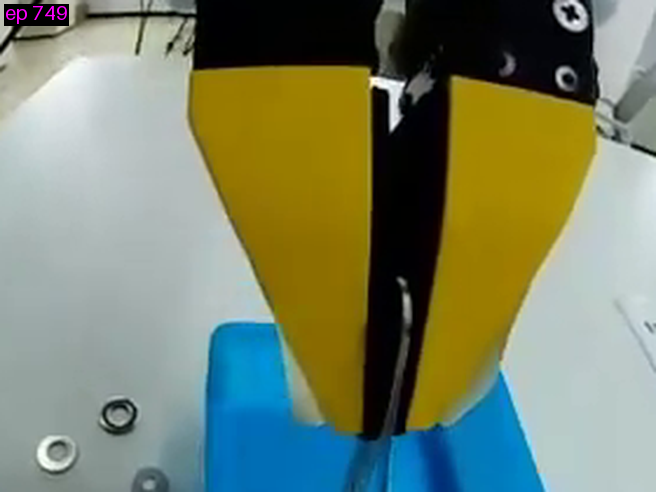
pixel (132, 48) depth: 315.8 cm
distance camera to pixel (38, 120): 44.5 cm
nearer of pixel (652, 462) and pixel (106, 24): pixel (652, 462)
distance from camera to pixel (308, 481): 19.4 cm
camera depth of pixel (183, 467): 19.1 cm
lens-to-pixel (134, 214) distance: 33.2 cm
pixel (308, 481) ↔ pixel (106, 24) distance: 455.6 cm
